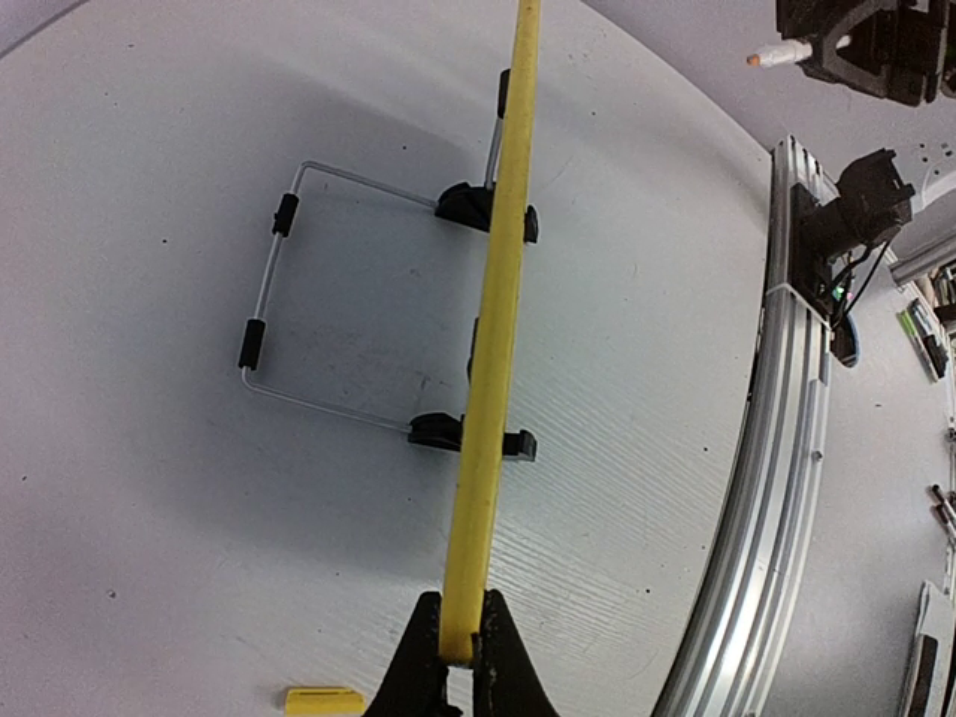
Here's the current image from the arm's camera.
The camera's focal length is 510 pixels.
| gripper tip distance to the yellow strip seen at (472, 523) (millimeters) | 36 |
